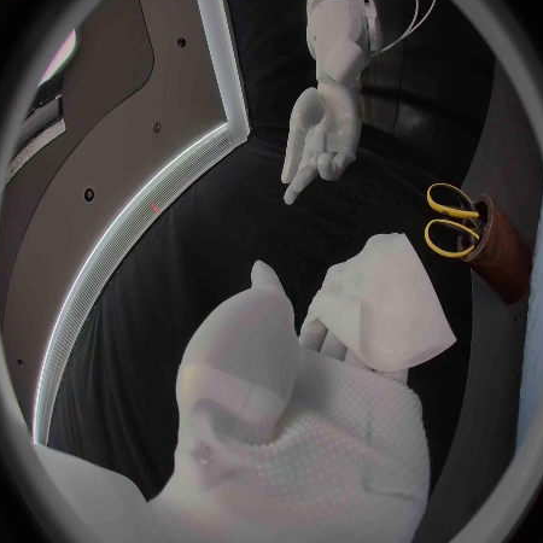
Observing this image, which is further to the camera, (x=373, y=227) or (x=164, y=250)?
(x=164, y=250)

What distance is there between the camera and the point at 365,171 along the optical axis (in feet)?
2.67

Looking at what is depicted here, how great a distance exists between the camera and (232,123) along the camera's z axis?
1.24 m

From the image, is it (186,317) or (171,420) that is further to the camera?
(186,317)

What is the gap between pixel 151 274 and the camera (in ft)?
2.78

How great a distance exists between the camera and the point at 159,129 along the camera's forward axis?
878 millimetres

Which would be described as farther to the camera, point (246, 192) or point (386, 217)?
point (246, 192)

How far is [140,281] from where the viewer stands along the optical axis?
845 millimetres

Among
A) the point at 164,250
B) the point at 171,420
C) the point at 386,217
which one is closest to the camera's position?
the point at 171,420

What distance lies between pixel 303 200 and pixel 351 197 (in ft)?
0.84

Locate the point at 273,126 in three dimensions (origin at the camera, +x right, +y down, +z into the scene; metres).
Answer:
(0.007, -1.030, 1.234)

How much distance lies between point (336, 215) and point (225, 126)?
1200mm

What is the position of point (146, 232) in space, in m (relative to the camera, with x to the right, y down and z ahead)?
(-1.000, -0.251, 1.080)

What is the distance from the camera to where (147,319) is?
0.71 metres

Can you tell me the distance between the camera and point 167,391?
0.53 meters

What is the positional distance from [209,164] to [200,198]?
1.313 ft

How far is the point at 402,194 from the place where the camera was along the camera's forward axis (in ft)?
2.23

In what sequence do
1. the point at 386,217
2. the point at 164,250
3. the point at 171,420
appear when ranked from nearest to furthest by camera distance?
the point at 171,420 < the point at 386,217 < the point at 164,250

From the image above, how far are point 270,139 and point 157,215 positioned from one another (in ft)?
3.58

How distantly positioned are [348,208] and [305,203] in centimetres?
21.6

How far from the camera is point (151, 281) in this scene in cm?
81.9

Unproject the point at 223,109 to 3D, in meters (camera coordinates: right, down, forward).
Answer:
(-0.426, -1.130, 1.131)

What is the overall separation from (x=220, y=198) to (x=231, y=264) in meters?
0.47
